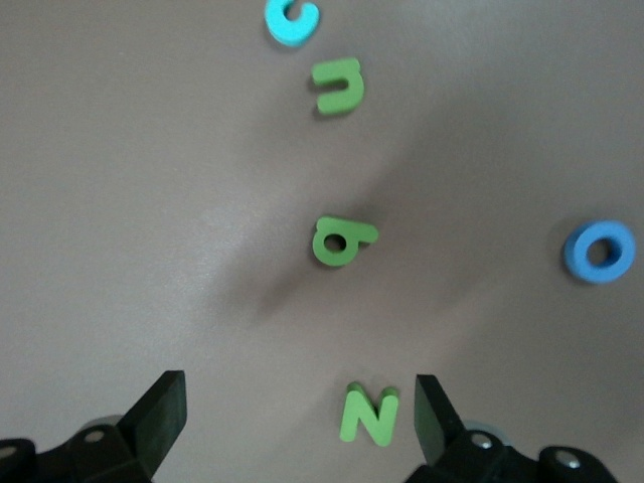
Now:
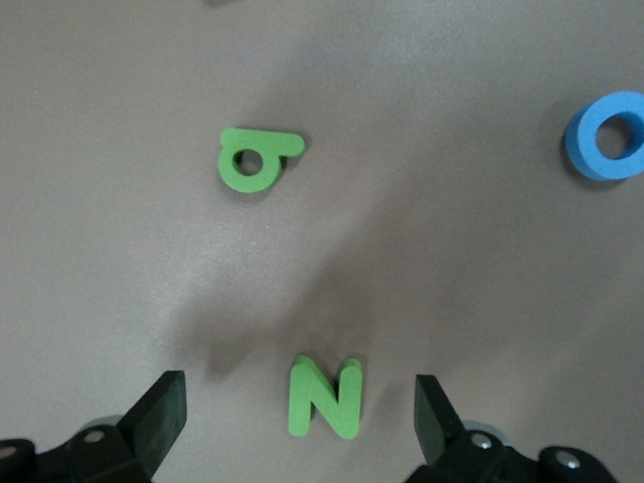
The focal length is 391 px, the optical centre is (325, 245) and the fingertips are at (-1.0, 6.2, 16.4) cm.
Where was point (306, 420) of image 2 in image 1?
[353, 430]
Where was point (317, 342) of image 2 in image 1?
[366, 375]
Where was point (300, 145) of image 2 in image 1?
[375, 235]
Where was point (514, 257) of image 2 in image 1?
[518, 326]
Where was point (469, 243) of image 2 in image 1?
[487, 313]
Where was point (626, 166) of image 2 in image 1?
[605, 274]
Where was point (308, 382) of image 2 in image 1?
[358, 404]
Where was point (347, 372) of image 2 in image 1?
[387, 399]
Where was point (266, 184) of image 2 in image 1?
[346, 261]
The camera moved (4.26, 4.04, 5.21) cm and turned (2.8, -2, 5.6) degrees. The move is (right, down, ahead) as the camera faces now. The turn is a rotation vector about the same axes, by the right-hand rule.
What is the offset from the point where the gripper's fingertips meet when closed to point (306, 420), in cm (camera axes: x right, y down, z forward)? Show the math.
Same point in image 1: (353, 430)
Lens distortion: small
With the camera's turn undone = (353, 430) rotated by (-2.8, 2, -5.6) degrees = (387, 450)
Shift in x = 387 - 306 = 81 px
Pixels from centre = 387 - 325 = 62 px
Depth = (focal length * move right - pixels from centre * move ahead) / shift = (391 * 4.26 - 62 * 5.21) / 81 = (1665.66 - 323.02) / 81 = 1342.64 / 81 = 16.6 cm
Right of the camera = (x - centre x) * depth / focal length = (306 - 325) * 16.6 / 391 = -0.8 cm
Down from the camera = (y - centre y) * depth / focal length = (420 - 245) * 16.6 / 391 = 7.4 cm
From the fingertips = (right, down, depth) - fingertips = (-0.8, 7.4, 16.6) - (-1.0, 6.2, 16.4) = (0.2, 1.2, 0.2) cm
Between the fingers? maybe
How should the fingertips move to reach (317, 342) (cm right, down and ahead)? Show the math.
Same point in image 1: (366, 375)
Lens distortion: small
With the camera's turn undone = (366, 375) rotated by (-2.8, 2, -5.6) degrees = (394, 392)
Shift in x = 394 - 317 = 77 px
Pixels from centre = 394 - 325 = 69 px
Depth = (focal length * move right - pixels from centre * move ahead) / shift = (391 * 4.26 - 69 * 5.21) / 77 = (1665.66 - 359.49) / 77 = 1306.17 / 77 = 17.0 cm
Right of the camera = (x - centre x) * depth / focal length = (317 - 325) * 17.0 / 391 = -0.3 cm
Down from the camera = (y - centre y) * depth / focal length = (342 - 245) * 17.0 / 391 = 4.2 cm
From the fingertips = (right, down, depth) - fingertips = (-0.3, 4.2, 17.0) - (-1.0, 6.2, 16.4) = (0.7, -2.0, 0.6) cm
Between the fingers? no
